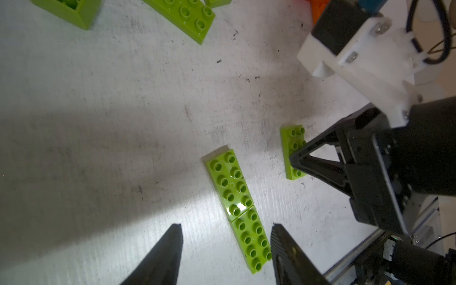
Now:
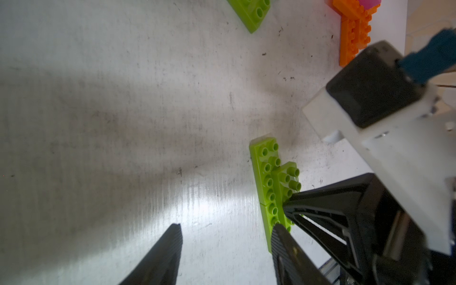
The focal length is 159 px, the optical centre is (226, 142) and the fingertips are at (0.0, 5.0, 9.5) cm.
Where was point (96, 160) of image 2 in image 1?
[54, 190]
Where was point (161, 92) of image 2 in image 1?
[111, 119]
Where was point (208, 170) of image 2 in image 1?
[171, 184]
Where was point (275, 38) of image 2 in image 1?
[230, 43]
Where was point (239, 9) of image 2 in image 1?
[181, 25]
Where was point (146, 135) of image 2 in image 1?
[101, 161]
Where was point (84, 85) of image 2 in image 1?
[35, 126]
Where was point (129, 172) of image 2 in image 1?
[88, 196]
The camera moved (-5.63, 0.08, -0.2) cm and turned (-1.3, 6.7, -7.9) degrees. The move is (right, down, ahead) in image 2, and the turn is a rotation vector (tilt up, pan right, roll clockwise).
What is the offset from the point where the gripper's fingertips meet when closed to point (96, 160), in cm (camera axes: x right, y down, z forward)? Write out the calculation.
Same point in image 1: (54, 190)
Lens distortion: small
Corrected for the turn = (54, 190) rotated by (1.3, -6.7, 7.9) degrees = (3, 164)
Disparity in x = 3 - 96 = -93 px
Pixels from centre = 3 - 226 = -223 px
Depth = (focal length * move right - pixels from centre * move ahead) / disparity = (159 * (-5.63) - (-223) * (-0.2)) / (-93) = (-895.17 - 44.6) / (-93) = -939.77 / (-93) = 10.1 cm
Right of the camera = (x - centre x) * depth / focal length = (96 - 226) * 10.1 / 159 = -8.3 cm
Down from the camera = (y - centre y) * depth / focal length = (160 - 142) * 10.1 / 159 = 1.1 cm
From the fingertips = (right, down, depth) - fingertips = (-8.3, 1.1, 10.1) - (0.0, 5.0, 9.5) = (-8.3, -3.9, 0.6) cm
Is that point where the fingertips would close? no
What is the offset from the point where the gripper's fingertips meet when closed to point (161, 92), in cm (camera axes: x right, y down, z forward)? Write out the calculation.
Same point in image 1: (111, 119)
Lens distortion: small
Corrected for the turn = (111, 119) rotated by (1.3, -6.7, 7.9) degrees = (84, 94)
Disparity in x = 84 - 161 = -77 px
Pixels from centre = 84 - 226 = -142 px
Depth = (focal length * move right - pixels from centre * move ahead) / disparity = (159 * (-5.63) - (-142) * (-0.2)) / (-77) = (-895.17 - 28.4) / (-77) = -923.57 / (-77) = 12.0 cm
Right of the camera ~ -4.9 cm
Down from the camera ~ -3.5 cm
From the fingertips = (right, down, depth) - fingertips = (-4.9, -3.5, 12.0) - (0.0, 5.0, 9.5) = (-4.9, -8.5, 2.5) cm
Is that point where the fingertips would close? no
